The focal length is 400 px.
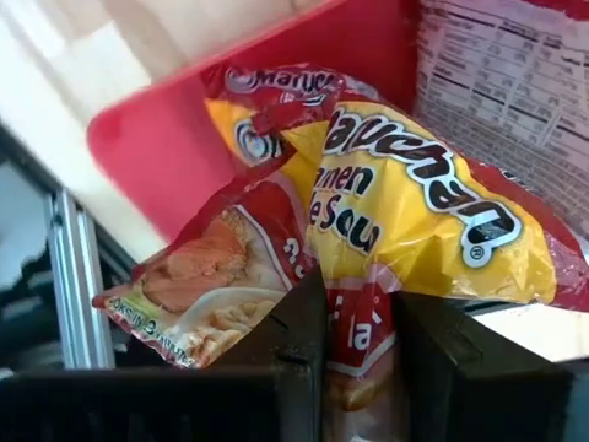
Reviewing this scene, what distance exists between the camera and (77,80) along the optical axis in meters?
0.220

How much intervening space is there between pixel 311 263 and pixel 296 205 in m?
0.024

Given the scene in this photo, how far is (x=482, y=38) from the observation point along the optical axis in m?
0.129

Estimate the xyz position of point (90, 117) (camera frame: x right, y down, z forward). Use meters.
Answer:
(-0.114, -0.058, 0.233)

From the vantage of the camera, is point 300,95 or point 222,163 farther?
point 222,163

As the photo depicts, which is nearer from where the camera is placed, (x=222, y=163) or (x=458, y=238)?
(x=458, y=238)

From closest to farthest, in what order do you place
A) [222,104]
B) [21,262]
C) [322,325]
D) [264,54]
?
[322,325] < [222,104] < [264,54] < [21,262]

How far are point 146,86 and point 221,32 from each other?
2.06 inches

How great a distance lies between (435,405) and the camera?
0.222 ft

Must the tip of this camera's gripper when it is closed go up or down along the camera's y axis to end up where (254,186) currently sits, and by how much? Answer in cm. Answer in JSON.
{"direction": "up", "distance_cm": 3.1}

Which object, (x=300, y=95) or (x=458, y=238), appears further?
(x=300, y=95)

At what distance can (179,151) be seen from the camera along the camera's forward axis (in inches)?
8.70

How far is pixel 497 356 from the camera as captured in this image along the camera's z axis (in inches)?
2.35

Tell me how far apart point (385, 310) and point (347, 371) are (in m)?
0.015

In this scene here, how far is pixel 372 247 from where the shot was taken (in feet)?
0.279

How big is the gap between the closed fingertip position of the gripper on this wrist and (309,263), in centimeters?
1.8

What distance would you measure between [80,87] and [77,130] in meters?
0.028

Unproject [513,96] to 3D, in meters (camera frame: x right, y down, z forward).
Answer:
(0.070, -0.040, 0.122)

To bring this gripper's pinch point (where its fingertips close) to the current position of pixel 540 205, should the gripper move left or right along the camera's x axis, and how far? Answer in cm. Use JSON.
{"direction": "right", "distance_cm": 3.9}

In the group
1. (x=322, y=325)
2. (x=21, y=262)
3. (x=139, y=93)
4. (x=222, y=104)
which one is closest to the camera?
(x=322, y=325)

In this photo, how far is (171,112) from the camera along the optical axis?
0.683 ft

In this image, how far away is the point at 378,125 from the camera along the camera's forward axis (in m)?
0.104

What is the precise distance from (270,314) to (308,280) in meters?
0.019

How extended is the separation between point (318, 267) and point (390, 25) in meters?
0.131

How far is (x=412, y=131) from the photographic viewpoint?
9.9 centimetres

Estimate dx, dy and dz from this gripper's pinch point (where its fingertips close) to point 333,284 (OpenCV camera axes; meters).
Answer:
(-0.011, -0.005, -0.019)

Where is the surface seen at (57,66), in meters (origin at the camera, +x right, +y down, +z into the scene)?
(-0.123, -0.080, 0.217)
